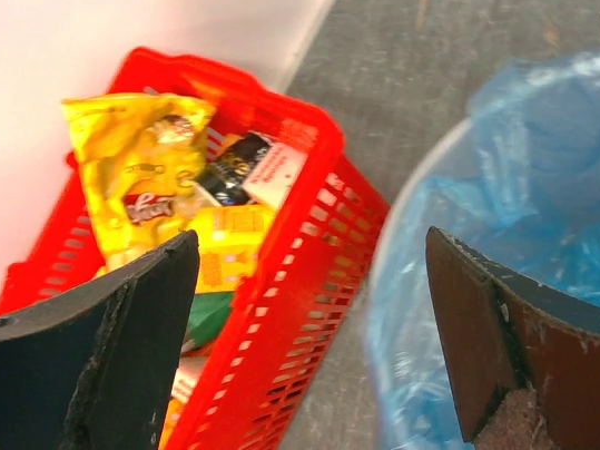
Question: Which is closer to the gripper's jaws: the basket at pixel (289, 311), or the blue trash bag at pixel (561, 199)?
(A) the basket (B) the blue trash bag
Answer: (B)

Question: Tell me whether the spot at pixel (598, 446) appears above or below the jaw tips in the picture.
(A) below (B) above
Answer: (A)

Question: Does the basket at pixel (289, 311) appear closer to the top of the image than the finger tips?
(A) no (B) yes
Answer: (A)

